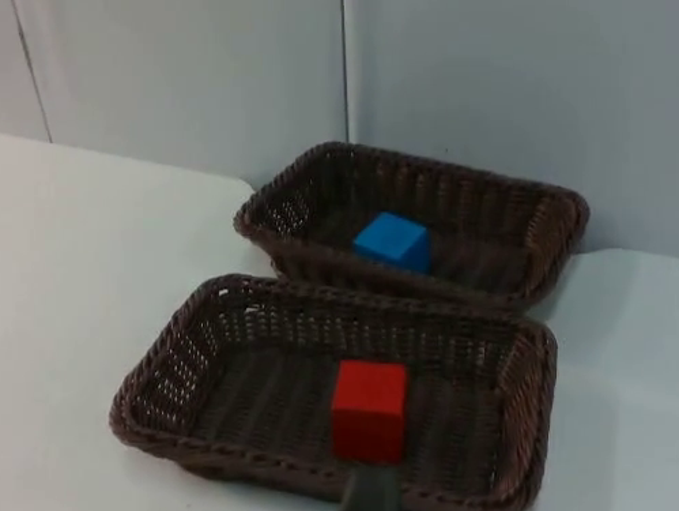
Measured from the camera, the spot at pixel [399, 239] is 72 centimetres away.
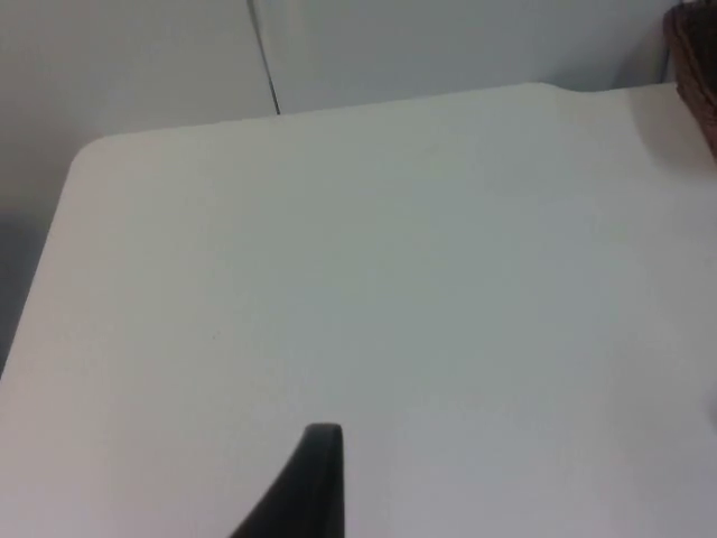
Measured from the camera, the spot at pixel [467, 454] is 46 centimetres away.
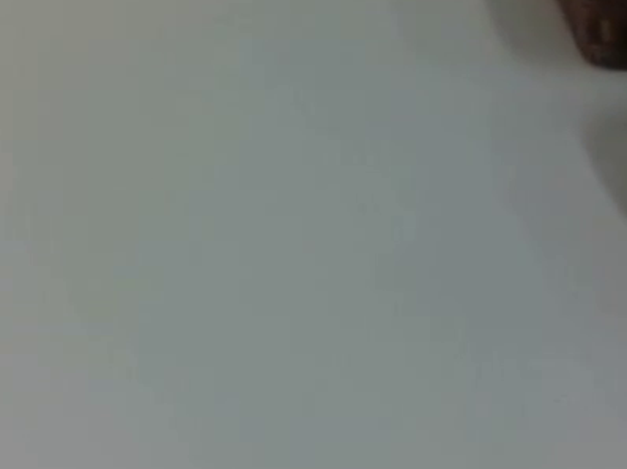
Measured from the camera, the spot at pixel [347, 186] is 58 centimetres away.
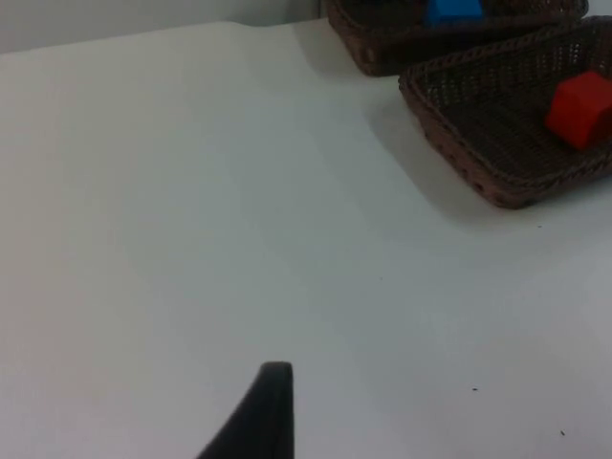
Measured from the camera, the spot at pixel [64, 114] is 62 centimetres away.
